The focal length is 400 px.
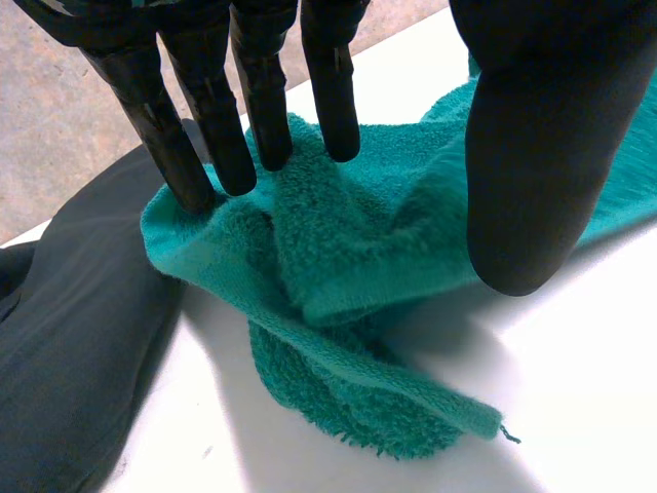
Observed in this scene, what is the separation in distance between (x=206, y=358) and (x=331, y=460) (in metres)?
0.082

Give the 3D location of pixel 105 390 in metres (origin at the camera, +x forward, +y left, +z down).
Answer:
(0.173, 0.097, 0.061)

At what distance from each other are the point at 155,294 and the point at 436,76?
13.53 inches

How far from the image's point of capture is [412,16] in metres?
0.741

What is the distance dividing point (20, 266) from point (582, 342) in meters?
0.422

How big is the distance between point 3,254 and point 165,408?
11.61 inches

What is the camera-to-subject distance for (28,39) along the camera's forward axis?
1.742ft

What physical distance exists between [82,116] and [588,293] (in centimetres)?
66.8

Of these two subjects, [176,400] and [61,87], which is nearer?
[176,400]

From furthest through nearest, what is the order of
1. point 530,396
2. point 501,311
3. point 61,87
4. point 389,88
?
point 61,87, point 389,88, point 501,311, point 530,396

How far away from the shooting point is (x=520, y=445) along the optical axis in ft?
0.390

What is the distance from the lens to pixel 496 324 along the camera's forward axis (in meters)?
0.151

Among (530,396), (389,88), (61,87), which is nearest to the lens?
(530,396)

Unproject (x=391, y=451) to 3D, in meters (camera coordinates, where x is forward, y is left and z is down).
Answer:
(0.127, -0.020, 0.064)

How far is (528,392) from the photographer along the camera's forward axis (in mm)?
129

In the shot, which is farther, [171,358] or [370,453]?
[171,358]

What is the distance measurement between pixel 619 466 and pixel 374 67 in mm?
549

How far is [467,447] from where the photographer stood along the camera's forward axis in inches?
4.83

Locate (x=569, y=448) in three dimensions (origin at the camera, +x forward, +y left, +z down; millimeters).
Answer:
(115, -69, 57)

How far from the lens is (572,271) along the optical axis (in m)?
0.158

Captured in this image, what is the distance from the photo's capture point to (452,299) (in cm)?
16.4

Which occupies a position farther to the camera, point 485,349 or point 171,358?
point 171,358

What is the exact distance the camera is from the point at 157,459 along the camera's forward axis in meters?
0.154
